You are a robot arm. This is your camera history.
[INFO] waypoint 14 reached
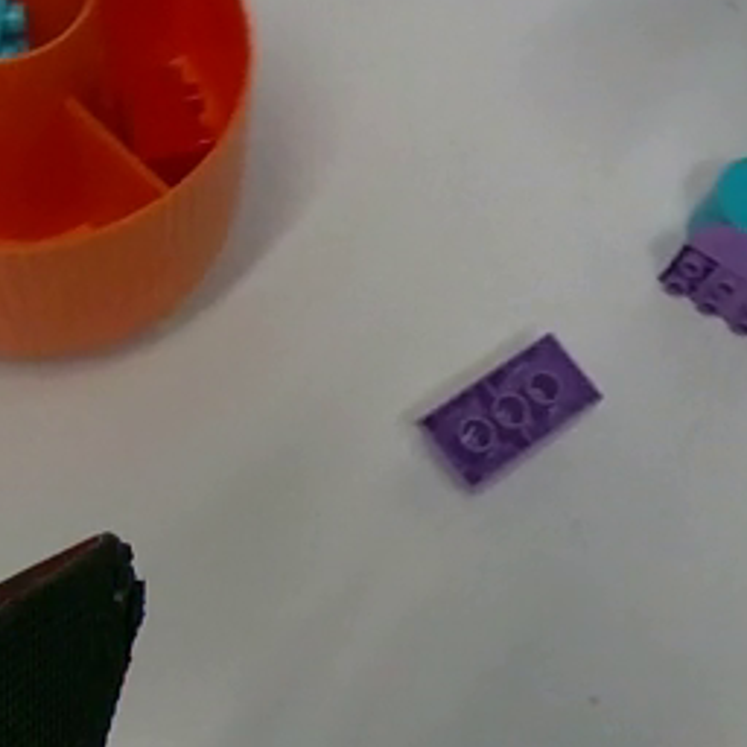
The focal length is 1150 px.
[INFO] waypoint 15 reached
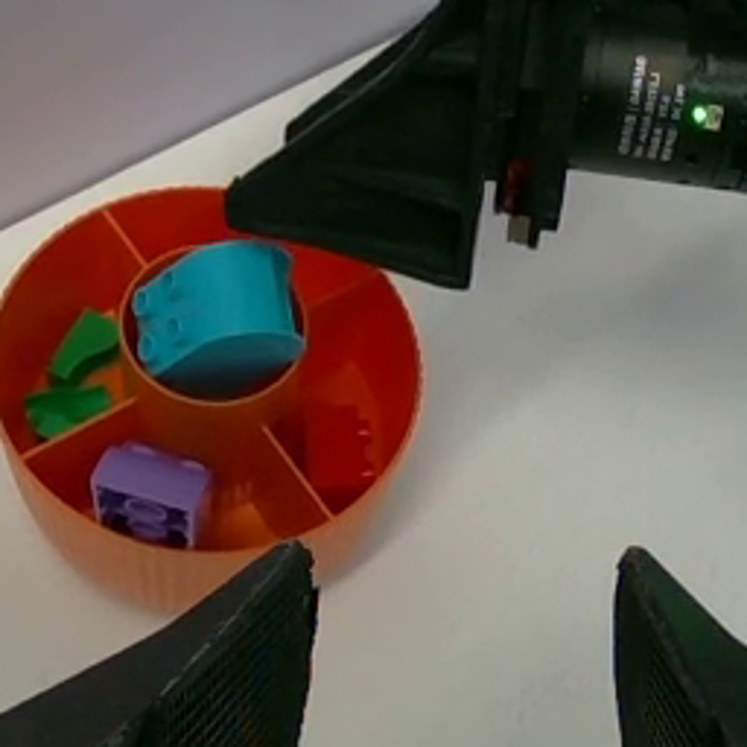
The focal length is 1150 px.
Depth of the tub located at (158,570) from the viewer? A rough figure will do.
39 centimetres.
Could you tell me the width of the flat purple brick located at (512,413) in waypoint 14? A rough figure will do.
3 centimetres.
